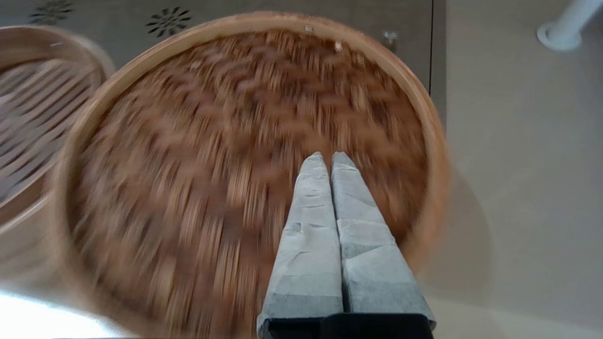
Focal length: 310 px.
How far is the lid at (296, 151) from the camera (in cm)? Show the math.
Real size ≈ 26.4 cm
Edges: (53, 253), (429, 97)
Apparent size = √((429 - 53)² + (253 - 97)²) = 407 px
Distance from the camera = focal length × real size / apparent size = 310 × 26.4 / 407 = 20.1 cm
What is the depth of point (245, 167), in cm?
19.8
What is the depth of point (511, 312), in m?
0.294
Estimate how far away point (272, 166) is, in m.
0.197
